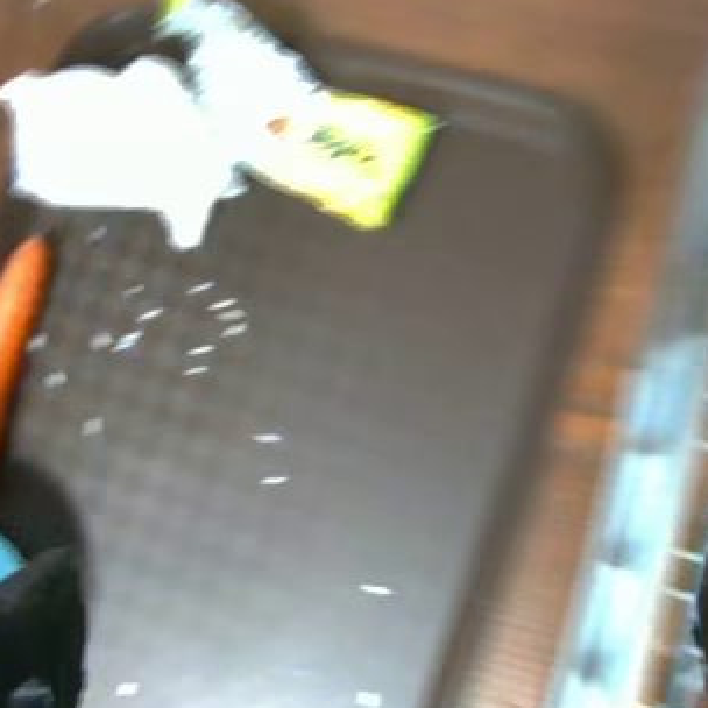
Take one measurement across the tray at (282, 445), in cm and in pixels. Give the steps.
Real span ≈ 25.6 cm
Opposite edges: (23, 379), (540, 435)
Span in the image = sqrt((540 - 23)^2 + (435 - 379)^2) = 520 px
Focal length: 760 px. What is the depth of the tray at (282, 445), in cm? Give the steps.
Depth = focal length * real span / span in the image = 760 * 25.6 / 520 = 37.4 cm
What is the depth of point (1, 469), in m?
0.374
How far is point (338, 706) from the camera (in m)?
0.328
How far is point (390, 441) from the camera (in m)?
0.346
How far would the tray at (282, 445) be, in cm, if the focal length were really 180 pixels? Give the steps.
Depth = focal length * real span / span in the image = 180 * 25.6 / 520 = 8.9 cm
